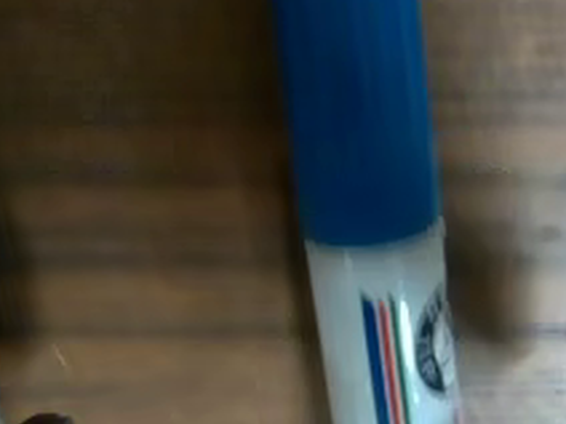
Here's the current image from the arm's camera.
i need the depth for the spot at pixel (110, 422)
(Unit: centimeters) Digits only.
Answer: 11.6
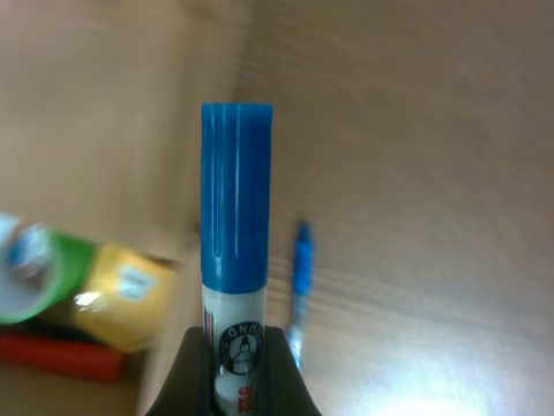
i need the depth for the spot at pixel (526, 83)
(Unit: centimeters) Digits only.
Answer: 29.4
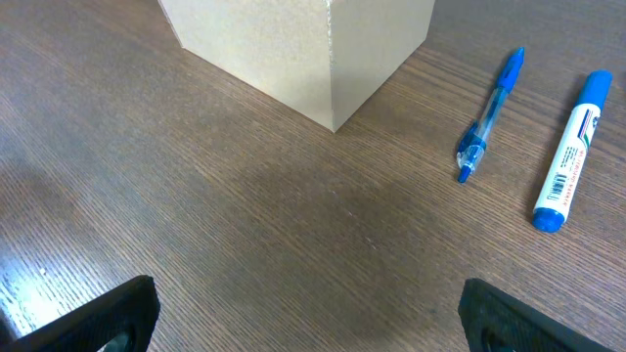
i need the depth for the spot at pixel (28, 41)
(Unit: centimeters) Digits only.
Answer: 35.4
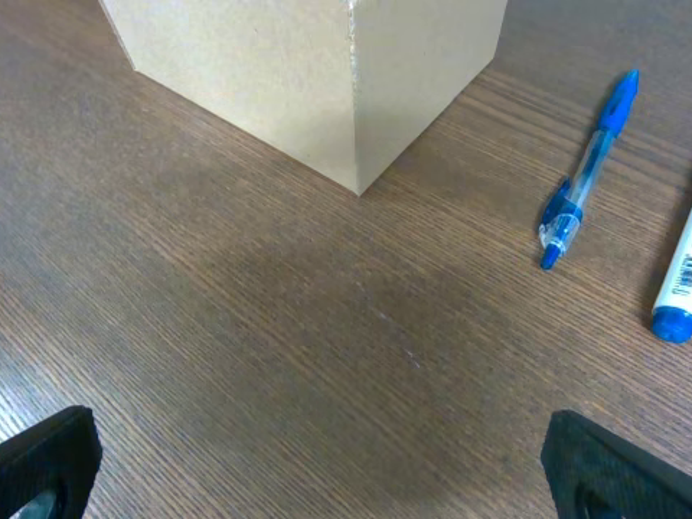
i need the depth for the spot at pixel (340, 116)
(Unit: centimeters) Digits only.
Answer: 20.2
